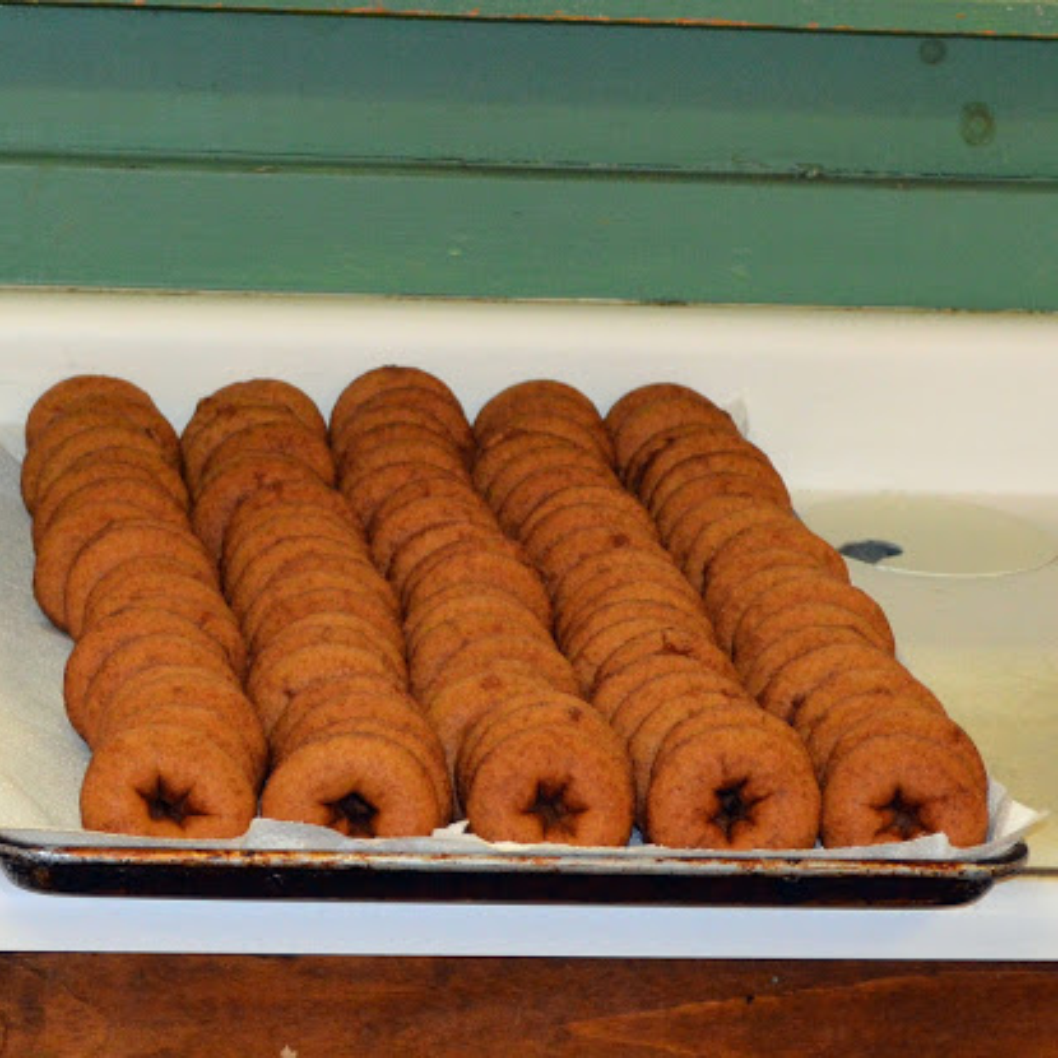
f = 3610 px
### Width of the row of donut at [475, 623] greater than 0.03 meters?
yes

